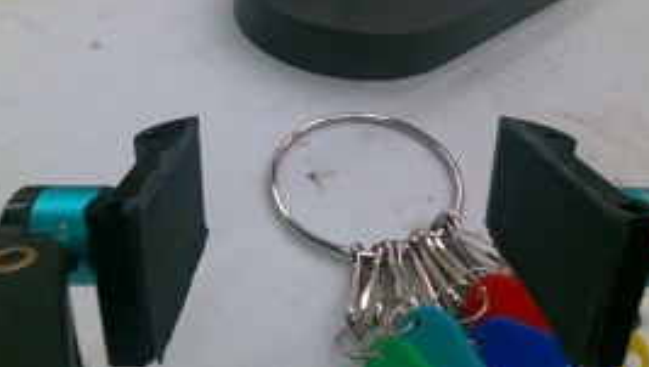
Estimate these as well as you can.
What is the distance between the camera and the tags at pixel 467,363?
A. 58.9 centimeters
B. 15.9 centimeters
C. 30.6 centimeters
B. 15.9 centimeters
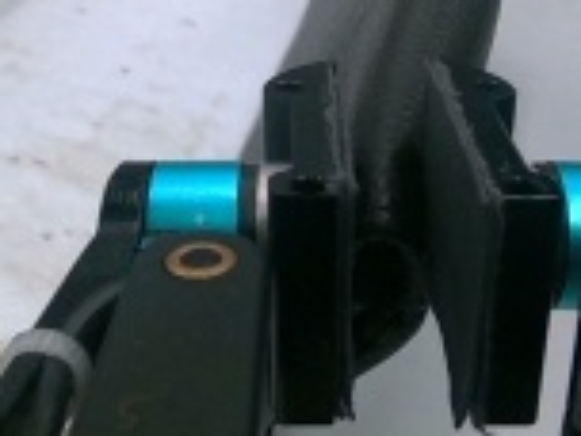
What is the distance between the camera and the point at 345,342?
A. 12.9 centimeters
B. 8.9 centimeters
B. 8.9 centimeters
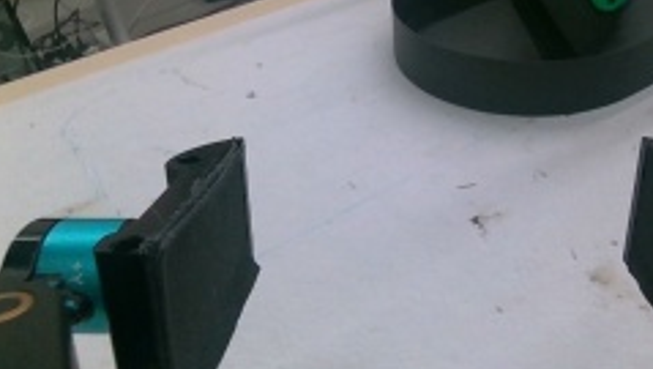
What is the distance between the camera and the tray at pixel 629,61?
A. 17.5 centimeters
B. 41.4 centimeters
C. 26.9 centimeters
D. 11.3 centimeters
C. 26.9 centimeters
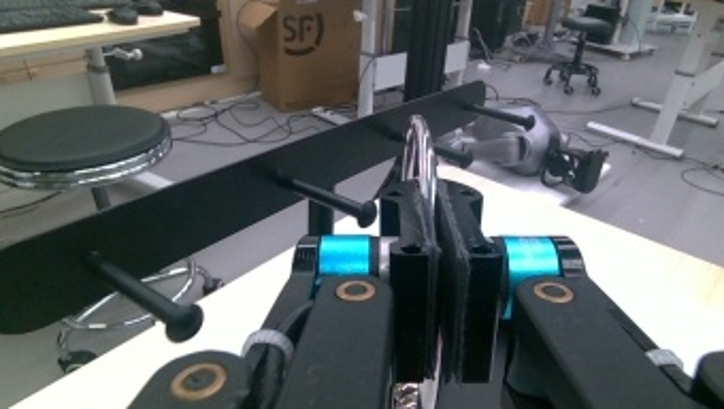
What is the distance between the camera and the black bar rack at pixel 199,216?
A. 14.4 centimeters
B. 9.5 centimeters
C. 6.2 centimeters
A. 14.4 centimeters
